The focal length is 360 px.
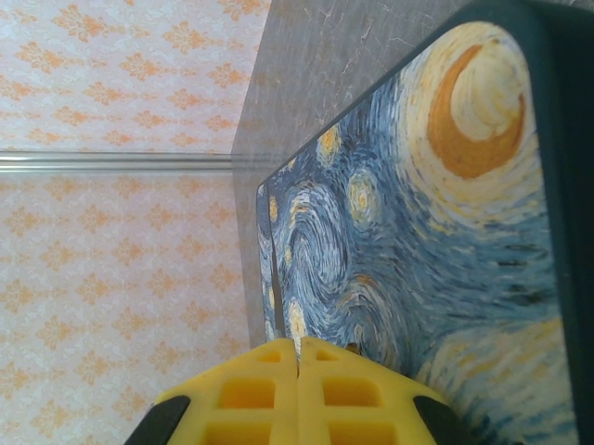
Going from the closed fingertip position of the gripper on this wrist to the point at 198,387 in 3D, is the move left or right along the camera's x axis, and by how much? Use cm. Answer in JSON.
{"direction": "left", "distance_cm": 1.9}

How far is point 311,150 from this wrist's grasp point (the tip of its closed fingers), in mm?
65

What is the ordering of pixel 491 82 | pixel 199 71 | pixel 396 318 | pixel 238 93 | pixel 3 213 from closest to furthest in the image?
pixel 491 82
pixel 396 318
pixel 199 71
pixel 238 93
pixel 3 213

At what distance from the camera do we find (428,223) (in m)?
0.069

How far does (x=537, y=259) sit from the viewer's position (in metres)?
0.050

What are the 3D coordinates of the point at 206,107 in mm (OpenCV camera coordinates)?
(-166, -198, 638)

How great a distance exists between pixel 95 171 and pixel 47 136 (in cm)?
10.7

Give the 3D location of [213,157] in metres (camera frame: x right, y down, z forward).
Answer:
(-0.194, -0.139, 0.810)

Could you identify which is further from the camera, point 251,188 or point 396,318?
point 251,188

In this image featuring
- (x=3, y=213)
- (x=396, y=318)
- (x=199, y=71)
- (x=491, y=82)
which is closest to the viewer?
(x=491, y=82)

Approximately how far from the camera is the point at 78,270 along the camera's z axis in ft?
2.273

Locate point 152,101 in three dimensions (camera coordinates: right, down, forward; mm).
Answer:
(-249, -198, 606)

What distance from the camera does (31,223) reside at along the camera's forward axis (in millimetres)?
690

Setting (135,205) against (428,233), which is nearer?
(428,233)

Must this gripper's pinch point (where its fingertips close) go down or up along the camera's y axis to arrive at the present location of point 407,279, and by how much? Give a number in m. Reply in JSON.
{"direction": "up", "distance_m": 0.023}

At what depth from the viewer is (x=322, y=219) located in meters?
0.115

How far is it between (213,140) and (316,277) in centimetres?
68.2

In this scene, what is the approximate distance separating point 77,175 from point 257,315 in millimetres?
485

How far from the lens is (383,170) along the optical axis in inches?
3.24

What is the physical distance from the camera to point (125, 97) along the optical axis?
23.10 inches

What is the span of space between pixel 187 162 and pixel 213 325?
1.159ft

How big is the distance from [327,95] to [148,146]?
568 millimetres

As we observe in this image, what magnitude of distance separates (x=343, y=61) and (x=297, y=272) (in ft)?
0.599

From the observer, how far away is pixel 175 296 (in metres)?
0.732

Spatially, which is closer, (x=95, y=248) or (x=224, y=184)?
(x=95, y=248)

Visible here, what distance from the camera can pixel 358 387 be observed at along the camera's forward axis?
72 millimetres

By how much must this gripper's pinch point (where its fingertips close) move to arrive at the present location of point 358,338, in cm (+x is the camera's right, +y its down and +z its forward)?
(1.5, -0.3, 0.5)
